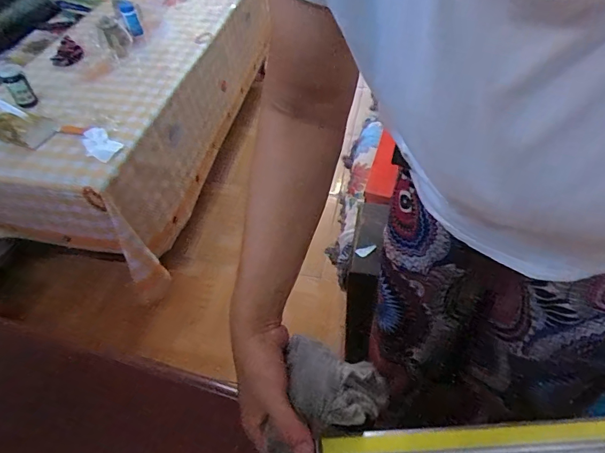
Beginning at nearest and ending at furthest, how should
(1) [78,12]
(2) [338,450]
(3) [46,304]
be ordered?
(2) [338,450] → (3) [46,304] → (1) [78,12]

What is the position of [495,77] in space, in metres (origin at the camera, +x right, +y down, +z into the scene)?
(0.099, -0.076, 0.217)

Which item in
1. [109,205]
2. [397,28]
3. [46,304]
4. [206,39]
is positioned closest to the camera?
[397,28]

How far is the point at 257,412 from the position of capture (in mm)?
383

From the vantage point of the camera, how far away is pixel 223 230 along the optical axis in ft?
5.00

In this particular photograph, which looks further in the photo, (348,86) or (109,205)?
(109,205)

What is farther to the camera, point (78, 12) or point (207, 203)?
point (78, 12)

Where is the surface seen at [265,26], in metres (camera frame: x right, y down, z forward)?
(-0.153, -0.826, 1.751)

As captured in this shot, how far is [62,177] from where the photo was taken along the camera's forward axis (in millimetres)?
982

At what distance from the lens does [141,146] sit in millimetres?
1085

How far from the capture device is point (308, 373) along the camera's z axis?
1.289 ft

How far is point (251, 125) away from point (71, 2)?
824mm

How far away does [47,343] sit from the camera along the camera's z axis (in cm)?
121.1

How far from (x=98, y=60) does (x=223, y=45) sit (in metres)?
0.42

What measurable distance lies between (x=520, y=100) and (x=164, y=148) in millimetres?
1115

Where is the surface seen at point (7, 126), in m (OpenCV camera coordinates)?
(-0.733, -0.248, 1.055)

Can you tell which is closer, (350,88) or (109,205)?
(350,88)

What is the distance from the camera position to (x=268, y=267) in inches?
16.21

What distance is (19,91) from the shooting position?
3.642ft

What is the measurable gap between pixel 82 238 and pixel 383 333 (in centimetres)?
83.5

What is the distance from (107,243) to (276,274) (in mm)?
966

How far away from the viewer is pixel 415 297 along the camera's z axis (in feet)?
2.10

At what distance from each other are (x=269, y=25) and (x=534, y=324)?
1.62 metres
